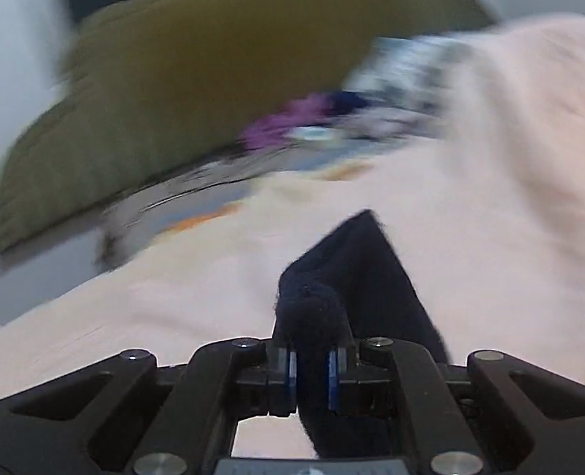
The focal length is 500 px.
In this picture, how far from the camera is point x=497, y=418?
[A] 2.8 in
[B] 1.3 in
A
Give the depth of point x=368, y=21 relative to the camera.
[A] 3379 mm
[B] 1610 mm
B
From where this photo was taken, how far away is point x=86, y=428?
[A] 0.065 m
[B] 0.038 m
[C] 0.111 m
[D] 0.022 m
A
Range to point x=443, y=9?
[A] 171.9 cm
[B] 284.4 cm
A
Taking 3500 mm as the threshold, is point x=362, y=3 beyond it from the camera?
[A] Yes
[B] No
B
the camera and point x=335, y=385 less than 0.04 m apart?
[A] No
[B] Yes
A
